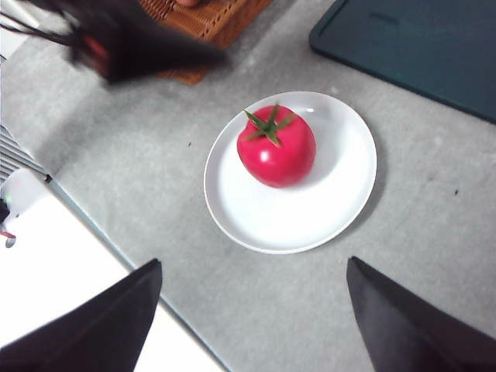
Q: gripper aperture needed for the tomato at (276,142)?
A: 7.8 centimetres.
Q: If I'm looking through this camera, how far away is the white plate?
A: 35.9 centimetres.
